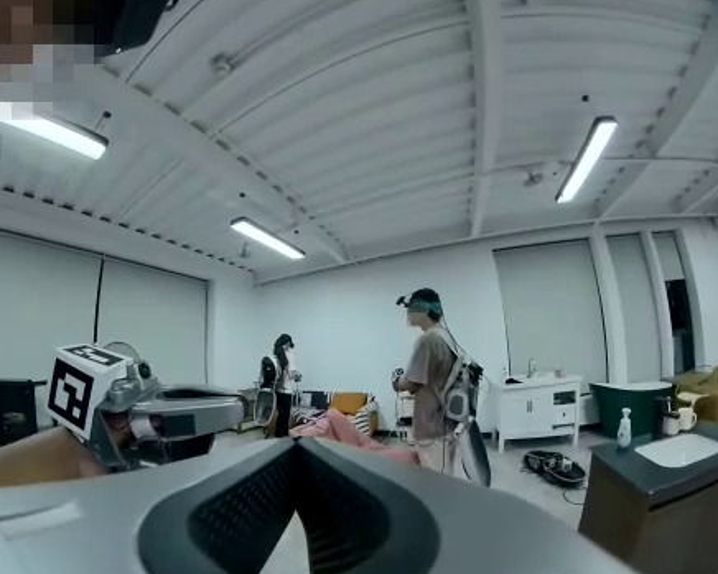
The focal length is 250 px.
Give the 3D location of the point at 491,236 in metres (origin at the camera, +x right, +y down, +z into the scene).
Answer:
(1.926, -0.758, 3.569)

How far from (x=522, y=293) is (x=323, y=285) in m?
3.043

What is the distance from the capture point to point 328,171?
7.482ft

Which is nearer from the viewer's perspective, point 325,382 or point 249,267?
point 325,382

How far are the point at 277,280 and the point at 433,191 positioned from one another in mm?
3143

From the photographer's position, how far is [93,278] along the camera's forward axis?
2.014 m

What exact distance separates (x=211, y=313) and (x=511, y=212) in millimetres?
4745

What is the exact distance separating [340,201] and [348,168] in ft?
1.748

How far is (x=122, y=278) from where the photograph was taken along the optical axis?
7.885 ft

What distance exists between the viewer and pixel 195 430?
16.1 cm

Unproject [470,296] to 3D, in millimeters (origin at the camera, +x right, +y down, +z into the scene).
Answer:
(1549, 112, 3462)

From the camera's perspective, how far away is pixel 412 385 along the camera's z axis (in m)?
1.471

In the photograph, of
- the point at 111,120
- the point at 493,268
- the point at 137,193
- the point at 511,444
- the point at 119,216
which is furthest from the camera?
the point at 493,268

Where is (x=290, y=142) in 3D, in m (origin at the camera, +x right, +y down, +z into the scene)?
(-0.499, -1.180, 1.846)

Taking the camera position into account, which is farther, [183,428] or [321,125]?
[321,125]

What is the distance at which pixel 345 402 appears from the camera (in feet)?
11.479

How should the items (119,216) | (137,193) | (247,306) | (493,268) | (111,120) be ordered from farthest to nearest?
(247,306) → (493,268) → (119,216) → (137,193) → (111,120)

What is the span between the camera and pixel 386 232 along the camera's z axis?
143.57 inches

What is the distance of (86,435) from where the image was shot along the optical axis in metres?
0.107

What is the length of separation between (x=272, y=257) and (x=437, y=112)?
128.54 inches

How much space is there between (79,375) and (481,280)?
12.720ft

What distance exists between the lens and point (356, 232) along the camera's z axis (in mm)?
3547
